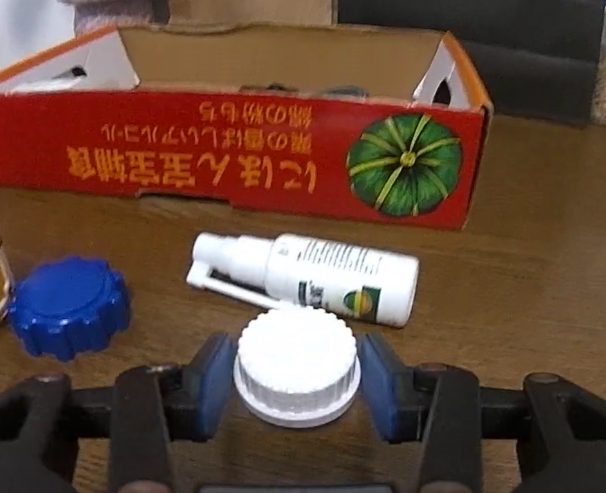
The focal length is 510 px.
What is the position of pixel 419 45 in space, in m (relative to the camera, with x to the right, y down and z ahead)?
(0.105, -0.179, 0.429)

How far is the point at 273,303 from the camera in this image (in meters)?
0.216

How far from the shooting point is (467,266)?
0.821 feet

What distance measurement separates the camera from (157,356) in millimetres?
195

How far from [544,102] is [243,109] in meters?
0.324

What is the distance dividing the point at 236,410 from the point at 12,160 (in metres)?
0.242

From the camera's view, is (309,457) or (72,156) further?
(72,156)

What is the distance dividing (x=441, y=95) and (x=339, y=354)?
0.889 feet

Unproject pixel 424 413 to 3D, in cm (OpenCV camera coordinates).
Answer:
(2.4, 3.3, 9.5)

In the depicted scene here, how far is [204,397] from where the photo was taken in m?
0.097

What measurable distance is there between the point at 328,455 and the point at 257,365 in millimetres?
47

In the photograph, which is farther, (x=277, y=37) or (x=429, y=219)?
(x=277, y=37)

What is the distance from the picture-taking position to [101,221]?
28.0 centimetres

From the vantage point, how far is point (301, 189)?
27.8cm

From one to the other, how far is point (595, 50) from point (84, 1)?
53.4 centimetres

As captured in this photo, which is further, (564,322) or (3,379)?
(564,322)

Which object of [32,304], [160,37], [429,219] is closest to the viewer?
[32,304]

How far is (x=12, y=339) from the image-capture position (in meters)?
0.198

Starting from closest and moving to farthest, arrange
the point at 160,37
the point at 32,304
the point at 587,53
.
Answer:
1. the point at 32,304
2. the point at 587,53
3. the point at 160,37

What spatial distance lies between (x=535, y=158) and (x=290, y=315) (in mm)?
295

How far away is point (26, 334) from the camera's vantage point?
185 millimetres

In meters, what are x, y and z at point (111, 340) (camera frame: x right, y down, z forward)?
(-0.079, 0.039, 0.201)

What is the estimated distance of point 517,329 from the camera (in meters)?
0.211
